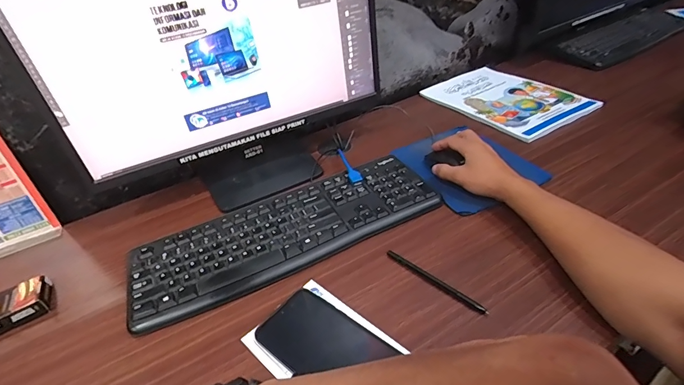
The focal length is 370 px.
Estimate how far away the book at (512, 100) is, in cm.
80.3
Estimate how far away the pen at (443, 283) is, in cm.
44.7
